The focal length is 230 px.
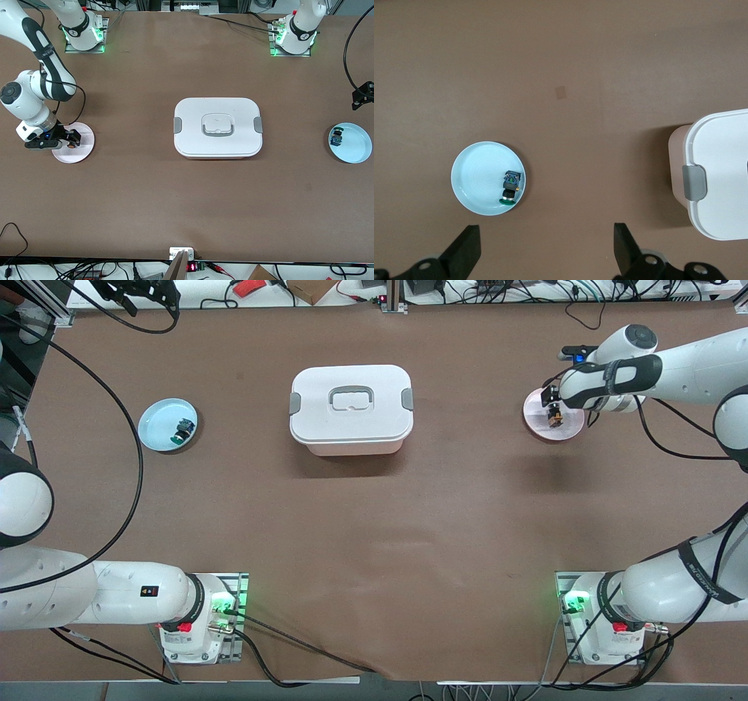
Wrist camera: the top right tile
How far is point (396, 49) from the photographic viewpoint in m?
0.56

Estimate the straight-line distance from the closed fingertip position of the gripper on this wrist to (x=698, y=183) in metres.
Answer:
0.35

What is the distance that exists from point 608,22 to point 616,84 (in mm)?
149

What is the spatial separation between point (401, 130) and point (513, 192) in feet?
1.07

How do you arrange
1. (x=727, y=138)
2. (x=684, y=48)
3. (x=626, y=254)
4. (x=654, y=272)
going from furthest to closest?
(x=684, y=48) → (x=727, y=138) → (x=626, y=254) → (x=654, y=272)

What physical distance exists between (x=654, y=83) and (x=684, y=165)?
226mm

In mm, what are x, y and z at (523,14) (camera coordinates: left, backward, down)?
(95, -540, -309)

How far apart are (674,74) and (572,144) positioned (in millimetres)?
297

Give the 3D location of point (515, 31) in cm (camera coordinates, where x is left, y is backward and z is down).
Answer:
(11.4, -54.3, -27.0)

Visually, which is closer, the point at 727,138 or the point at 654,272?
the point at 654,272

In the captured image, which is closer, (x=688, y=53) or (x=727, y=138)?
(x=727, y=138)

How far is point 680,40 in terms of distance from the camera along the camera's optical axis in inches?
21.03

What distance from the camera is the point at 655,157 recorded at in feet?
1.82

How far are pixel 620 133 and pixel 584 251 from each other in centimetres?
31.4

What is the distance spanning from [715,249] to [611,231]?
0.875 feet

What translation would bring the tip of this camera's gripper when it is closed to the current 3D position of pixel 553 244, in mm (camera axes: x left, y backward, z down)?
(13, -412, 197)

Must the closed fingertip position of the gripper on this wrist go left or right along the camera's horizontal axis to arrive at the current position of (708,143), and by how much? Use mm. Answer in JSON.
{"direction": "right", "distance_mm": 269}

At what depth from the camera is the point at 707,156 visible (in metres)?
0.40

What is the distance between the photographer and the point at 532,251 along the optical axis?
57.9 centimetres

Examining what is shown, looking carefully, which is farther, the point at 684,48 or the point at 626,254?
the point at 684,48

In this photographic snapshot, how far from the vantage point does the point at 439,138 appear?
567 millimetres

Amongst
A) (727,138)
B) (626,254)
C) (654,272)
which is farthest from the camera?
(727,138)

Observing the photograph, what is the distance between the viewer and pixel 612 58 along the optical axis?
54.1 centimetres

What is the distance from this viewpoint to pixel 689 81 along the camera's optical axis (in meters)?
0.54

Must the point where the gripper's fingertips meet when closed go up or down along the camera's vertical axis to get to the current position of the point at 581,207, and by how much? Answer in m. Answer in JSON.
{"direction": "down", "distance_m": 0.102}

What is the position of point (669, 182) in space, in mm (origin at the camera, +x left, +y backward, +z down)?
(-265, -557, 98)

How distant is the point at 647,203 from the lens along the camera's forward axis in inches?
22.13
